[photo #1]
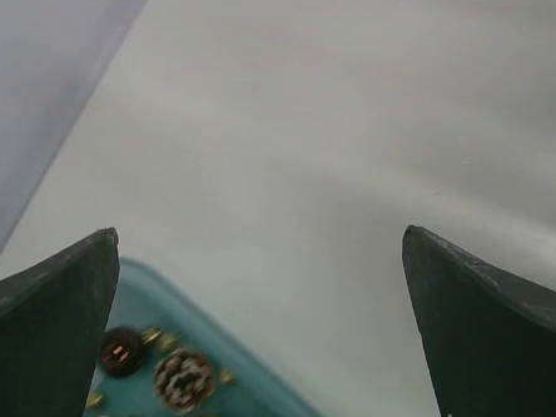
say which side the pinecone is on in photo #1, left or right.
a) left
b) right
a
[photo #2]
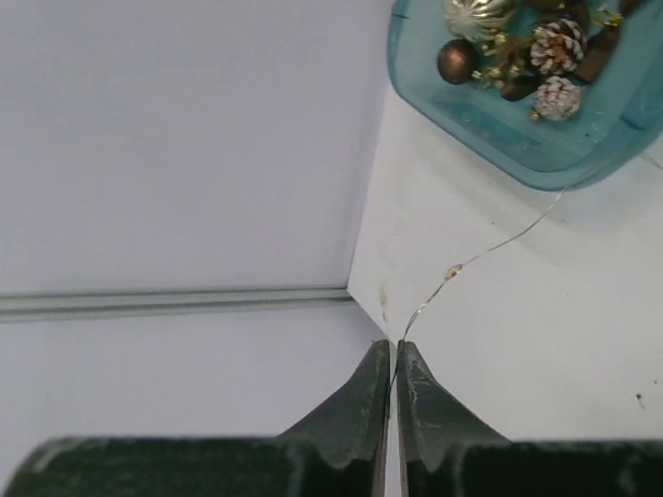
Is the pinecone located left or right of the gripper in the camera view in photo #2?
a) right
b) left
a
